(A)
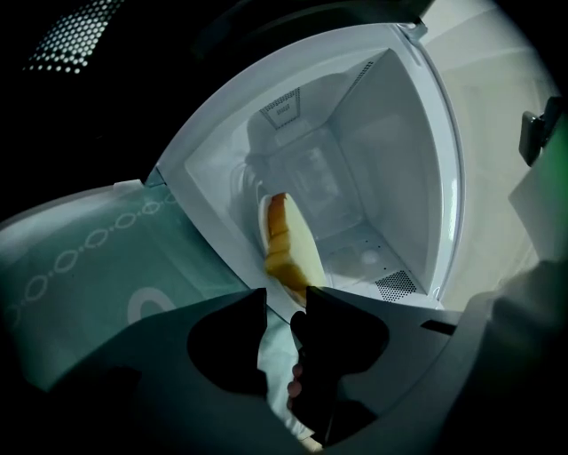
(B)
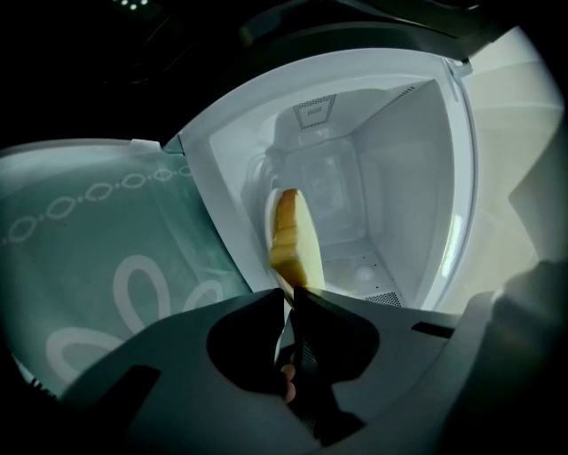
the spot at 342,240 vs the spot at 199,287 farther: the spot at 342,240
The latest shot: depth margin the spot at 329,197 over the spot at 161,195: 211 mm
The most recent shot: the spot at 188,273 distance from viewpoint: 102 mm
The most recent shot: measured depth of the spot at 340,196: 294 mm
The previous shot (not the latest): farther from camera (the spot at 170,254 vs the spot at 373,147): the spot at 373,147
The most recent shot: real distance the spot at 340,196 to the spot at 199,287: 307 mm
